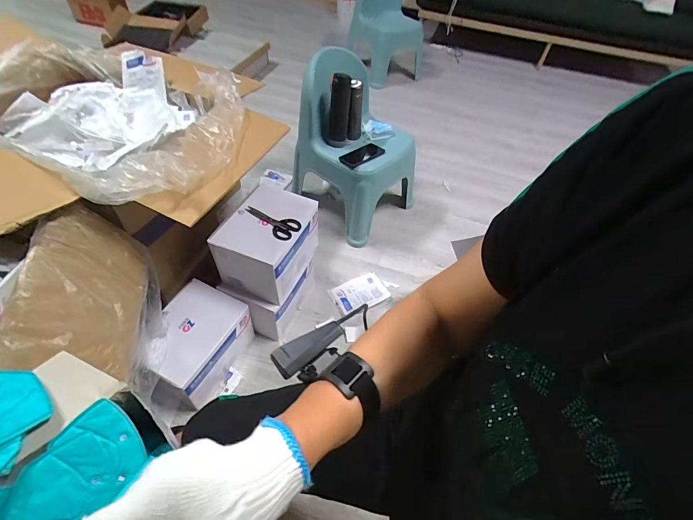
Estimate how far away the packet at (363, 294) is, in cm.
130.9
